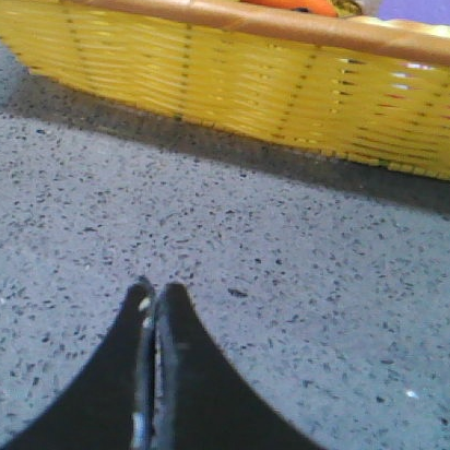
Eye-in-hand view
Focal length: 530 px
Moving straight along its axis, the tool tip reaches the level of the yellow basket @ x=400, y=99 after 9.3 cm.
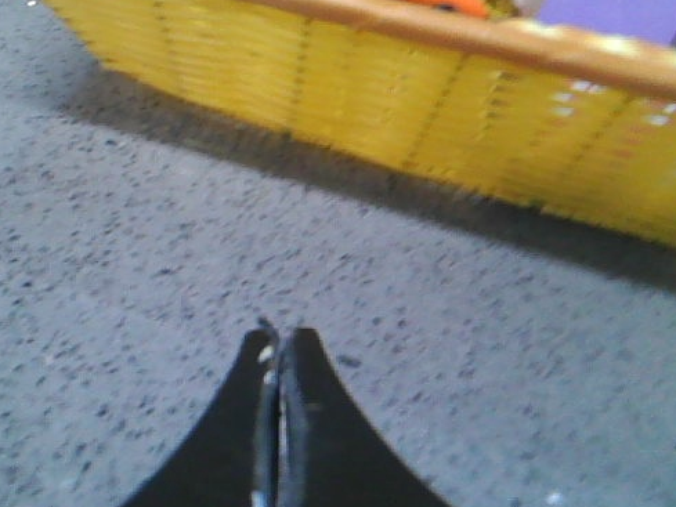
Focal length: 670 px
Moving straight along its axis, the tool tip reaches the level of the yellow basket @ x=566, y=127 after 9.6 cm.
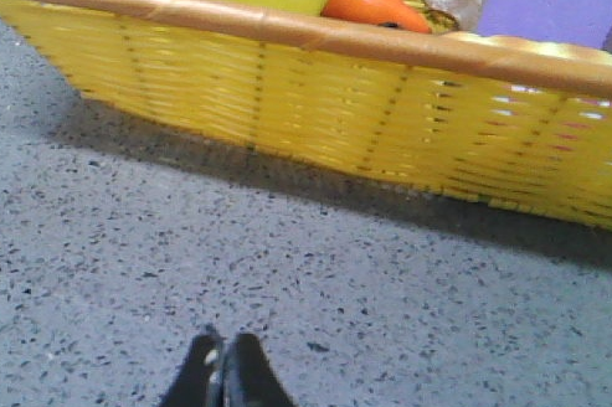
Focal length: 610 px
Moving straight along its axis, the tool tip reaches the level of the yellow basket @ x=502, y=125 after 9.3 cm.
